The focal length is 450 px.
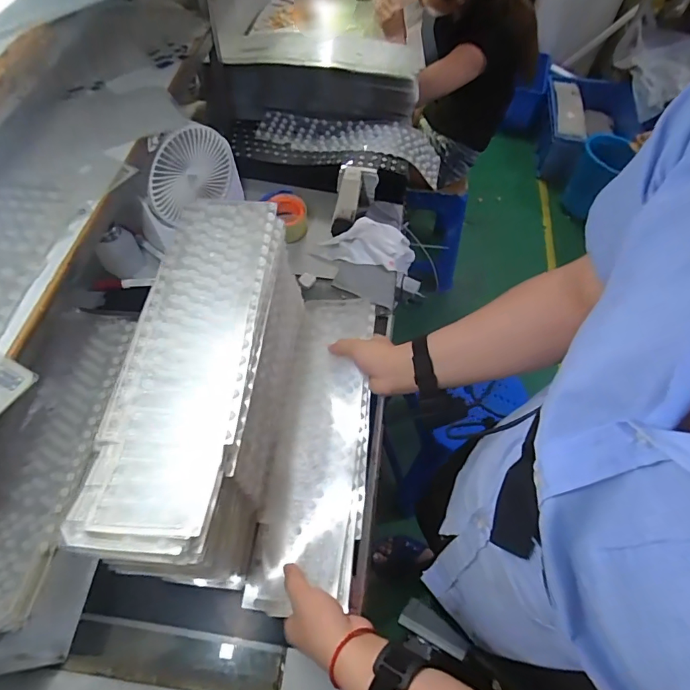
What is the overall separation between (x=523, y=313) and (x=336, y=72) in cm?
77.1

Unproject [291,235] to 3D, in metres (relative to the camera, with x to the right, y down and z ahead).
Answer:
(-0.105, -0.215, 0.888)

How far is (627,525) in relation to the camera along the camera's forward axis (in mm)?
253

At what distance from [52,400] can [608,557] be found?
2.314 ft

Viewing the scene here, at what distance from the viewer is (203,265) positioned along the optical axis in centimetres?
53.9

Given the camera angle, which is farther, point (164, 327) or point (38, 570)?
point (38, 570)

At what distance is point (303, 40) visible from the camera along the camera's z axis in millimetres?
1061

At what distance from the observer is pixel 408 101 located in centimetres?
102.8

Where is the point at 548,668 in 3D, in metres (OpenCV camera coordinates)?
(0.157, 0.250, 0.349)

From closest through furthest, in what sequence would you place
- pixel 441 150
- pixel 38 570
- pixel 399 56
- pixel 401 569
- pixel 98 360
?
pixel 38 570 < pixel 98 360 < pixel 399 56 < pixel 401 569 < pixel 441 150

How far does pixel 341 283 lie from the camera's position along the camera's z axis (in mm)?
832

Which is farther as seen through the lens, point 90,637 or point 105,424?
point 90,637

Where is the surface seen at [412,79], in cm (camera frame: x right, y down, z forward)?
(15.1, -59.4, 100.9)

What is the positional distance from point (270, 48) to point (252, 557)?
41.31 inches

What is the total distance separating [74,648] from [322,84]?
1089 mm

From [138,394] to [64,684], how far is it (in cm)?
35.2

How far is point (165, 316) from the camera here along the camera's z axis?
0.494 metres

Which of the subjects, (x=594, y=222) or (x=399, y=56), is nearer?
(x=594, y=222)

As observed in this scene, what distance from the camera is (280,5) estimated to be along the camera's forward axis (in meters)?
1.730

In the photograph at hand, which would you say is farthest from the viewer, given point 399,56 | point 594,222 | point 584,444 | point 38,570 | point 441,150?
point 441,150

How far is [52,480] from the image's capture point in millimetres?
588

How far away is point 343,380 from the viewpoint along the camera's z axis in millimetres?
675

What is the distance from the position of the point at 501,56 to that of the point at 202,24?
87.6cm
